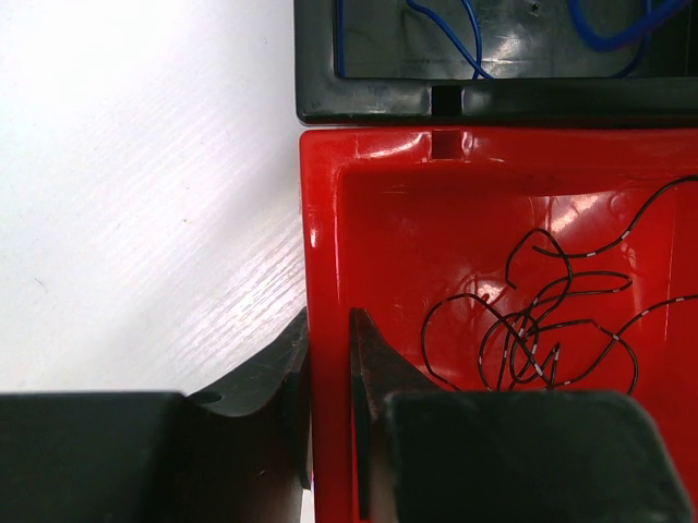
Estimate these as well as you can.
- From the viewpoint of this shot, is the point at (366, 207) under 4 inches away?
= No
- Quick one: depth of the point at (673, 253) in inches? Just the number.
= 7.0
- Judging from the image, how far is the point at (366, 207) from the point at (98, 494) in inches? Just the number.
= 5.9
